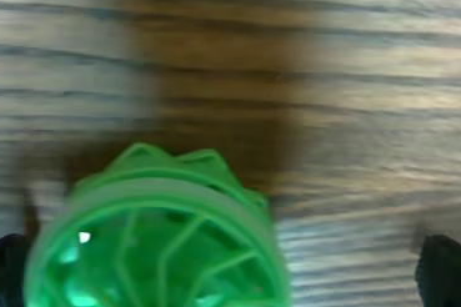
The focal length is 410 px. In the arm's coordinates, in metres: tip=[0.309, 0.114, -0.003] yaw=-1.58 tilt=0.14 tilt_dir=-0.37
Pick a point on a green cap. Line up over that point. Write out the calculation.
Green cap: pixel (155, 263)
Spot straight below the gripper: (219, 259)
Error right in the picture ≈ -0.012 m
Error up in the picture ≈ 0.012 m
Picture right, in the arm's axes = (cos(yaw), sin(yaw)) = (cos(-1.58), sin(-1.58)) = (-0.009, -1.000)
Picture up, in the arm's axes = (-sin(yaw), cos(yaw)) = (1.000, -0.009)
Move = error right × picture right + error up × picture up = -0.012 × (-0.009, -1.000) + 0.012 × (1.000, -0.009) = (0.012, 0.012) m
New position = tip + move = (0.309, 0.114) + (0.012, 0.012) = (0.321, 0.126) m
Length of the move = √(0.012² + 0.012²) = 0.017 m
Already lined up (within 0.02 m)? 0.017 < 0.02, so yes
